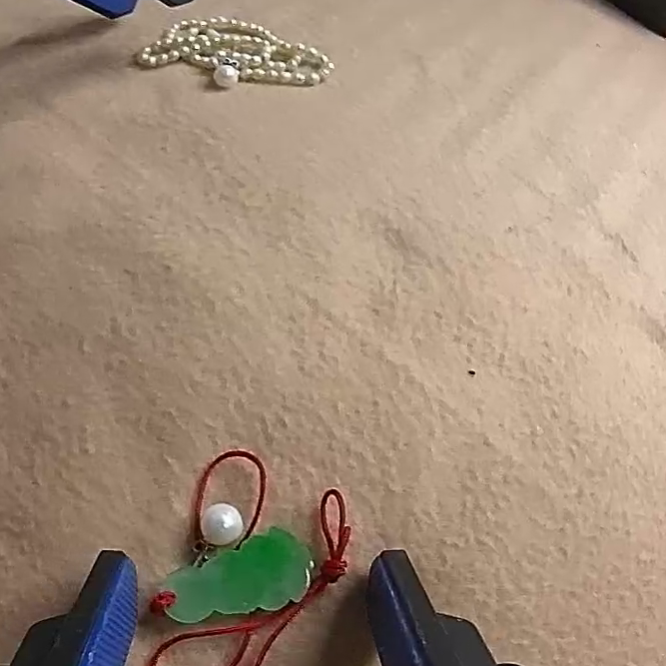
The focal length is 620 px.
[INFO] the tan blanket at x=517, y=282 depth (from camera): 15.1cm
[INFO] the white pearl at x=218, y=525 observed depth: 12.8cm
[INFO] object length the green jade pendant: 3.3cm
